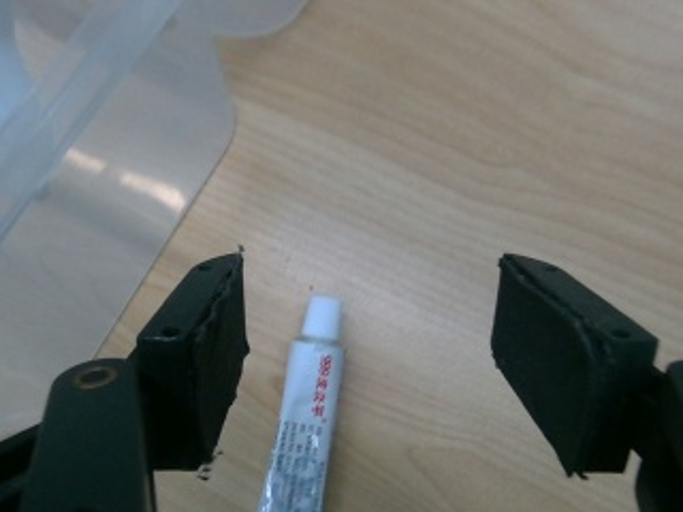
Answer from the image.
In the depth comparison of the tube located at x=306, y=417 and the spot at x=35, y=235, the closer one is the tube located at x=306, y=417.
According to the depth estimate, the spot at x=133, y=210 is 199 millimeters from the camera.
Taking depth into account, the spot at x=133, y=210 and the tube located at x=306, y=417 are 116 millimeters apart.
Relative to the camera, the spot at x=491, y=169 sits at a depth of 210 millimeters.
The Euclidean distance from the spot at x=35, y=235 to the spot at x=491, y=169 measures 202 millimeters.
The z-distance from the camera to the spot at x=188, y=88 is 215 millimeters.
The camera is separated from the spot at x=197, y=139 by 208 millimeters.
